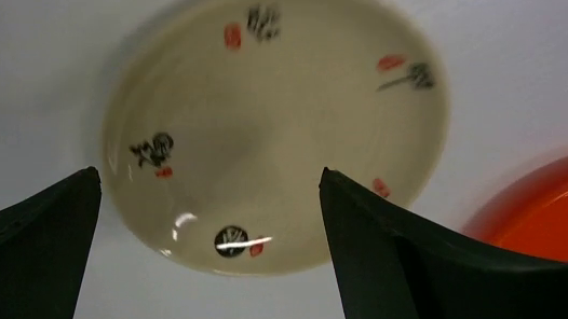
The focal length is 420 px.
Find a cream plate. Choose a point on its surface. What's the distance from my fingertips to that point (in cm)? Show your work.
Where the fingertips would meet: pixel (208, 180), depth ≈ 14.9 cm
Cream plate: pixel (274, 83), depth ≈ 18.2 cm
Forward = object depth - fingertip depth = 18.2 - 14.9 = 3.3 cm
Right of the fingertips ≈ 2.7 cm
Down from the fingertips ≈ -3.7 cm
Straight-line distance = sqrt(forward^2 + right^2 + down^2) = sqrt(3.3^2 + 2.7^2 + (-3.7)^2) = 5.6 cm
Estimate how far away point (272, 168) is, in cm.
20.6
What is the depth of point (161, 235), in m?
0.220
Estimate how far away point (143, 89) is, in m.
0.176
